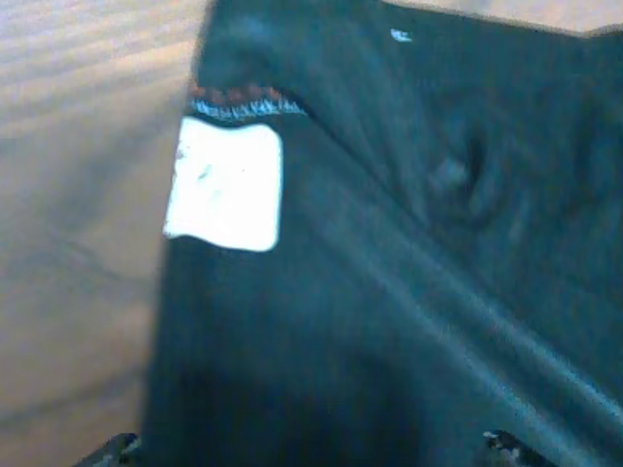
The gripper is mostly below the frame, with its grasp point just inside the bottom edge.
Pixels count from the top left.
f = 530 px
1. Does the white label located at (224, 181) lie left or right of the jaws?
left
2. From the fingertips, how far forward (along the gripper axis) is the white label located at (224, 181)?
about 0.062 m
